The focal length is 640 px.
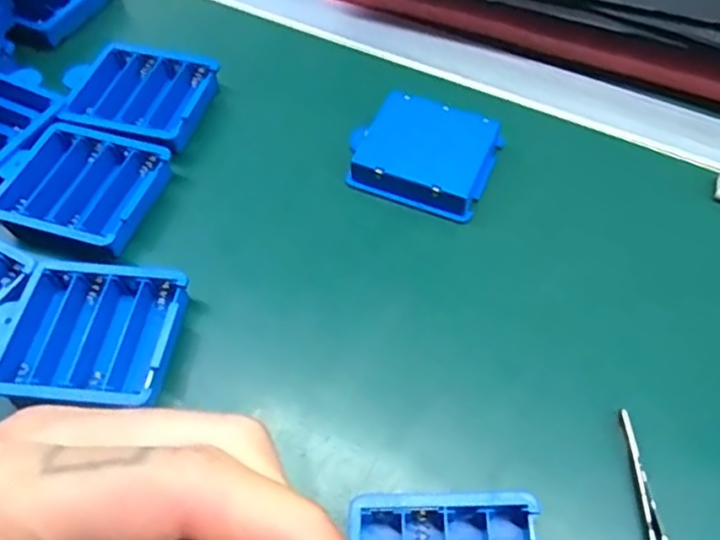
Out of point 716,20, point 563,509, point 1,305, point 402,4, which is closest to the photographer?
point 563,509

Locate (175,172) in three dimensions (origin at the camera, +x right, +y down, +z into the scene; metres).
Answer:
(-0.097, -0.052, 0.347)

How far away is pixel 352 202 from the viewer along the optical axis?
1.094 ft

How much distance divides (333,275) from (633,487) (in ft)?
0.531

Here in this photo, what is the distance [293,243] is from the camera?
1.075 feet

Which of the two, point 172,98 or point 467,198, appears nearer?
point 467,198

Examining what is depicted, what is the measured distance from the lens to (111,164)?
13.29 inches

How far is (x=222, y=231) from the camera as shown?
331mm

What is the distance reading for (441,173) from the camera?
320 millimetres

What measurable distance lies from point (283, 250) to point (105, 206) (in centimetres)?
9.0

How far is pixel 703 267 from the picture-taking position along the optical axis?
12.08 inches

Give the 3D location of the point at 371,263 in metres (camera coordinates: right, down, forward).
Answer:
(0.006, -0.003, 0.315)

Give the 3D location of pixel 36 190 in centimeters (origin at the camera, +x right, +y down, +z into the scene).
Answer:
(-15.8, -3.9, 32.6)

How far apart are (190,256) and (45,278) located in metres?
0.063

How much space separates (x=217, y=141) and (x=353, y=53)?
102 mm

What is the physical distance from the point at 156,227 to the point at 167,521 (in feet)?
0.751

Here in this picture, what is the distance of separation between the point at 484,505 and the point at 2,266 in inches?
9.30

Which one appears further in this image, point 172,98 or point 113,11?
point 113,11

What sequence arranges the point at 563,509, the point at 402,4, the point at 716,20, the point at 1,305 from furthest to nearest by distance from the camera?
1. the point at 402,4
2. the point at 716,20
3. the point at 1,305
4. the point at 563,509

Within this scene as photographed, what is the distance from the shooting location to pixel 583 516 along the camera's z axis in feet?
0.793

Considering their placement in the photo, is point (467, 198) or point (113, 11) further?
point (113, 11)

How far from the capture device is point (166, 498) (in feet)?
0.397

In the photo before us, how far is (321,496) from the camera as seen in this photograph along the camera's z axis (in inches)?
9.98
